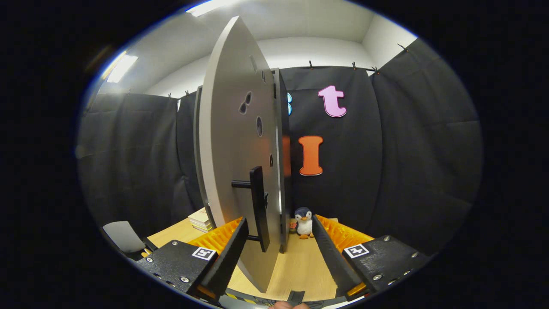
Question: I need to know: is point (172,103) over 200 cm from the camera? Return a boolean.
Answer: False

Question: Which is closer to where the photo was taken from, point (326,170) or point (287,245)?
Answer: Point (287,245).

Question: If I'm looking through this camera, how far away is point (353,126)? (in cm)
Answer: Around 80.5 cm.

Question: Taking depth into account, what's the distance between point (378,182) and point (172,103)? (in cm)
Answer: Around 205.2 cm.

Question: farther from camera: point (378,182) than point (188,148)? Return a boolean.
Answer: False

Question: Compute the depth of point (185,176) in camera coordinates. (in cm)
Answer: Around 112.2 cm.

